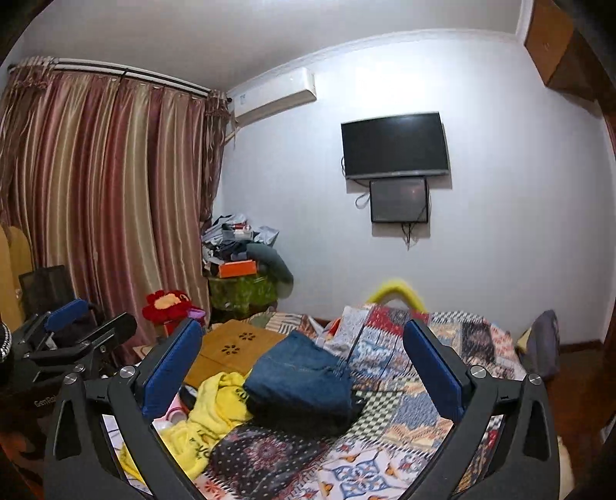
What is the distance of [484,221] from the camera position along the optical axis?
1.156m

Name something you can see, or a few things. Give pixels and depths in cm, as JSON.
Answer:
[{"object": "yellow garment", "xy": [208, 411], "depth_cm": 45.6}, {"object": "jeans", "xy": [300, 381], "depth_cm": 46.0}]

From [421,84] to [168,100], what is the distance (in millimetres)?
2018

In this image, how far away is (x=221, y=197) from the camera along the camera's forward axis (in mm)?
2246

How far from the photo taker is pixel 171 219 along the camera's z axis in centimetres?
163.5

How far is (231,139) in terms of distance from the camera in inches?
82.41

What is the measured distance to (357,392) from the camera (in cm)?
55.8

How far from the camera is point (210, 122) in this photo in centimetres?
184.9

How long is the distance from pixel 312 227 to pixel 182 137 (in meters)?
1.343

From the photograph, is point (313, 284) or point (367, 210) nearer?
point (367, 210)

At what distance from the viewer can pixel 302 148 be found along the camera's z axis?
5.705 feet

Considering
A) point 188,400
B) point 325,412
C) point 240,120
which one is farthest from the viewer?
point 240,120

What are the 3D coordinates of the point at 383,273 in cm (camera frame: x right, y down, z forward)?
(57.4, 13.2, 156.7)

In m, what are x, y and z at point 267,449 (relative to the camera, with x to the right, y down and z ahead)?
(-0.067, 0.401, 0.362)

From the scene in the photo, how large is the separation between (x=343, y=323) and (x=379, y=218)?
86.4 centimetres

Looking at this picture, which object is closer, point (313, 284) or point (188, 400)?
point (188, 400)

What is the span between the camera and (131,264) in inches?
52.57

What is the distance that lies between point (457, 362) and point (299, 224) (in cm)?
179.7
